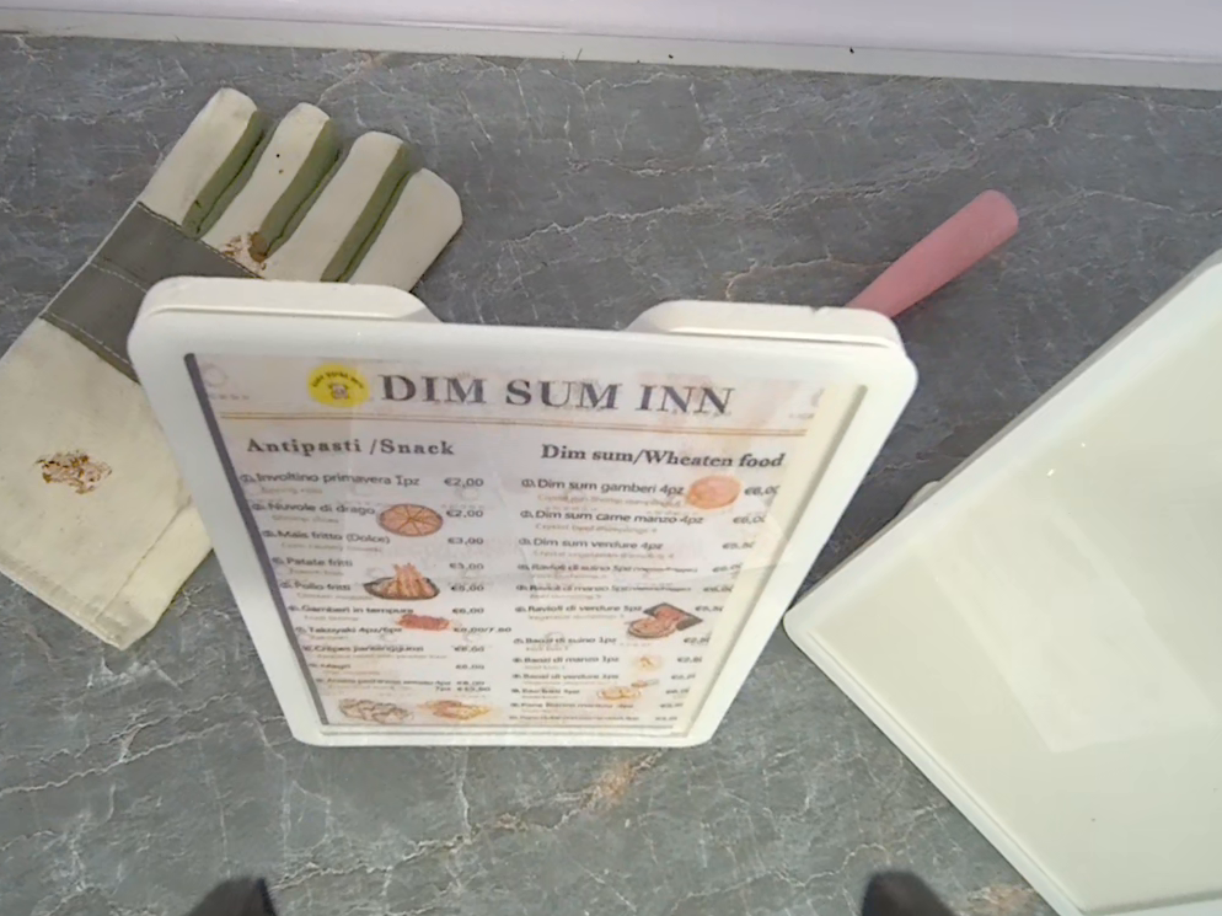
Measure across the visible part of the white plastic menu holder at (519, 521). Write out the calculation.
Real span ≈ 16.7 cm
Opposite edges: (199, 508), (828, 534)
Apparent span = √((828 − 199)² + (534 − 508)²) = 630 px
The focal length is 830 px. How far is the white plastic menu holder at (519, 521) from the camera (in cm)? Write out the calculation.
Distance = focal length × real span / apparent span = 830 × 16.7 / 630 = 22.0 cm
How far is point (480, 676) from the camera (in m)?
0.293
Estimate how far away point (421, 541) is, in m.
0.227
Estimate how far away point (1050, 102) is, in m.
0.501
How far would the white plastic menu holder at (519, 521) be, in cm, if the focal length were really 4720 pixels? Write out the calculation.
Distance = focal length × real span / apparent span = 4720 × 16.7 / 630 = 125.1 cm
